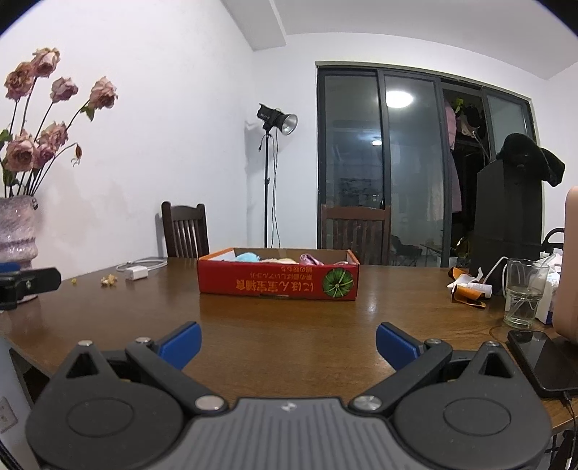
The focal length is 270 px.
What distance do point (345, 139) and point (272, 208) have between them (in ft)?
2.901

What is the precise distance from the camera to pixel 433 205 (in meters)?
2.058

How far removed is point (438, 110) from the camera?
1875 mm

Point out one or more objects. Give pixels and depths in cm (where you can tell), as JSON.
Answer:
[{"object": "glossy brown wooden table", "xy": [289, 325], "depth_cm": 38.2}, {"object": "clear drinking glass", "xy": [524, 293]}]

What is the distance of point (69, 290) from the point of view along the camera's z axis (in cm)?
49.9

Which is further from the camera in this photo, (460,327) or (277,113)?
(277,113)

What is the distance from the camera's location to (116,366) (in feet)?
0.247

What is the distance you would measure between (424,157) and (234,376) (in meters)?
2.374

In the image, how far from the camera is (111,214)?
2.566 ft

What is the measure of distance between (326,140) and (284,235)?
0.910 metres

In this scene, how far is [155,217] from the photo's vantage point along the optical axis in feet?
3.433

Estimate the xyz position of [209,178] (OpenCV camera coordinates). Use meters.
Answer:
(-0.487, -0.508, 1.531)

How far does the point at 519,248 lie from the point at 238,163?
1.923 metres

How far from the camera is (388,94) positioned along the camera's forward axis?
194.9 centimetres

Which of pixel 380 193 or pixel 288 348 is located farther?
pixel 380 193

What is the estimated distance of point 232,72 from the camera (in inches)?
63.70

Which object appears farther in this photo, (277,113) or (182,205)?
(277,113)

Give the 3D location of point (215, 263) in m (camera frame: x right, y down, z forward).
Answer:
(-0.146, 0.004, 0.517)
